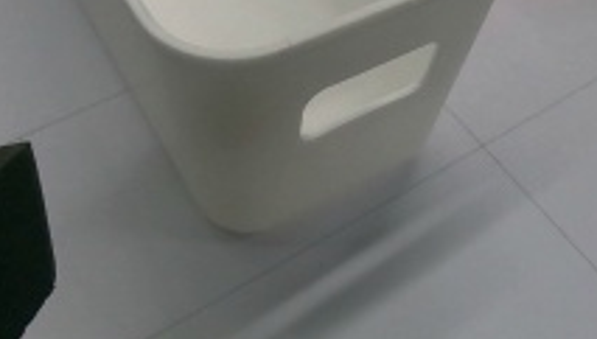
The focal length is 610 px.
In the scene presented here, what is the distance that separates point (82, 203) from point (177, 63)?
4.02 inches

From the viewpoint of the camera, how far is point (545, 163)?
223 mm

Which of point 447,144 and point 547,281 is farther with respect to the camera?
point 447,144

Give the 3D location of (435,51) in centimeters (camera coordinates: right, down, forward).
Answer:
(3.5, -3.0, 15.7)

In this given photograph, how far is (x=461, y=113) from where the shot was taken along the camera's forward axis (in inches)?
9.24

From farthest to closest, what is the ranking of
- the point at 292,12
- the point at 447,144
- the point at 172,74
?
1. the point at 292,12
2. the point at 447,144
3. the point at 172,74

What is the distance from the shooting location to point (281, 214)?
194 millimetres

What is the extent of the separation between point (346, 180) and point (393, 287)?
38mm

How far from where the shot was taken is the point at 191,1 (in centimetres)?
26.0

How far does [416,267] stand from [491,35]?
0.114 metres

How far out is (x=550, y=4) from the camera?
0.880 feet

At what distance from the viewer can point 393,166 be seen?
22.0 centimetres

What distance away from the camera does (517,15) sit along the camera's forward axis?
264 mm

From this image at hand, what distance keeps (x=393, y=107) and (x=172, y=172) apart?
8.6 centimetres

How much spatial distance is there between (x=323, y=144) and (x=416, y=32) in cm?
4.0

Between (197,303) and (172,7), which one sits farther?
(172,7)

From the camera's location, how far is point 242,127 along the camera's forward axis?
14.2cm

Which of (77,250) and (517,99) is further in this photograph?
(517,99)

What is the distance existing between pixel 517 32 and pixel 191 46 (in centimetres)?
18.1

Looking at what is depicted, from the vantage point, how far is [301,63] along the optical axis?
0.129m

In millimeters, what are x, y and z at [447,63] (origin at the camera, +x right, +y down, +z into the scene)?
(40, -29, 167)

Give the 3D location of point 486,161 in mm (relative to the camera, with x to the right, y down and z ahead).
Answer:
(69, -3, 223)

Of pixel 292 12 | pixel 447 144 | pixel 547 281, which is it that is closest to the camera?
pixel 547 281
